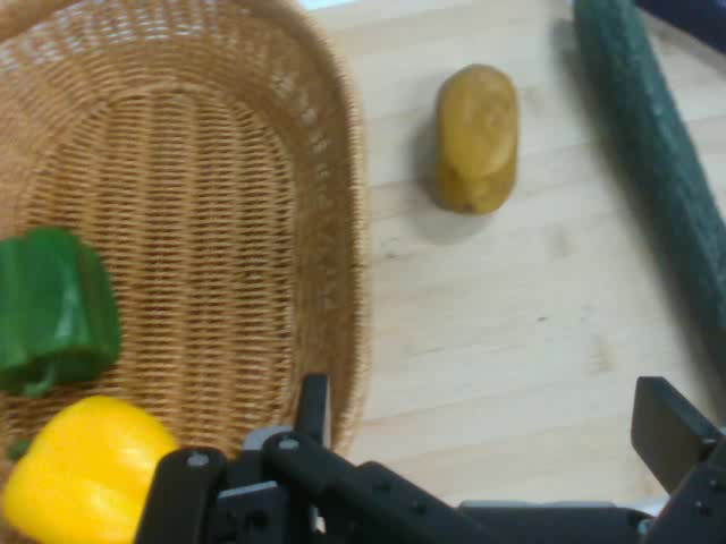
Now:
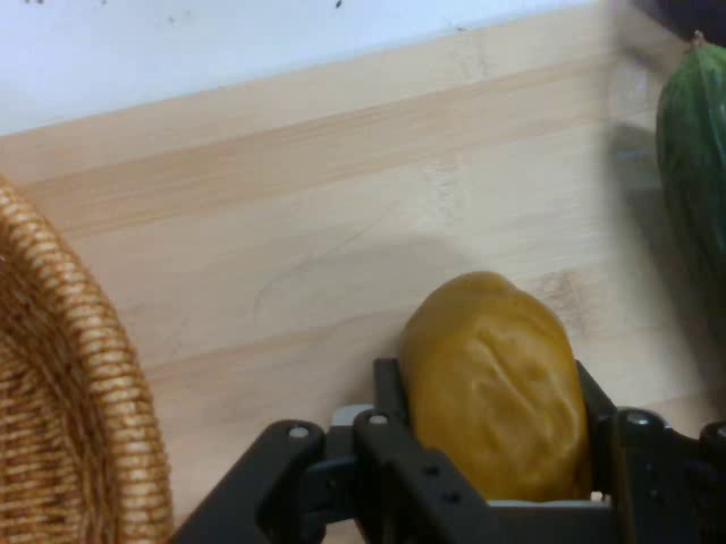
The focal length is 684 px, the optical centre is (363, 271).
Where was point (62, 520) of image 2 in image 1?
[286, 191]
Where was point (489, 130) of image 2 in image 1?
[497, 23]
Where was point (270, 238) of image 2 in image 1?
[385, 71]
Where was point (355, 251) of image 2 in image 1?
[428, 78]
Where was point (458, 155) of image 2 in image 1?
[481, 34]
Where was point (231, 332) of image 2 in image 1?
[366, 114]
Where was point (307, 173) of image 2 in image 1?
[404, 42]
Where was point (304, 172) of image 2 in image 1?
[402, 41]
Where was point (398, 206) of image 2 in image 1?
[450, 58]
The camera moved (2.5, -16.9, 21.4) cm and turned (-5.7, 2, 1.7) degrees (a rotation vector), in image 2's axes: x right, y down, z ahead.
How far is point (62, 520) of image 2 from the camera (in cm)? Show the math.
Match in image 1: (286, 191)
Lens distortion: small
Corrected for the turn = (286, 191) rotated by (5.7, -2, -1.7) degrees = (257, 123)
Disparity in y = 123 − 520 = -397 px
Pixels from centre = 123 − 271 = -148 px
Depth = (focal length × move down − pixels from centre × move ahead) / disparity = (684 × (-16.9) − (-148) × 21.4) / (-397) = (-11559.6 − (-3167.2)) / (-397) = -8392.4 / (-397) = 21.1 cm
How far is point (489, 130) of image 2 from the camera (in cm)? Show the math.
Match in image 1: (497, 23)
Lens distortion: small
Corrected for the turn = (497, 23) rotated by (5.7, -2, -1.7) degrees = (469, -59)
Disparity in y = -59 − 130 = -189 px
Pixels from centre = -59 − 271 = -330 px
Depth = (focal length × move down − pixels from centre × move ahead) / disparity = (684 × (-16.9) − (-330) × 21.4) / (-189) = (-11559.6 − (-7062)) / (-189) = -4497.6 / (-189) = 23.8 cm
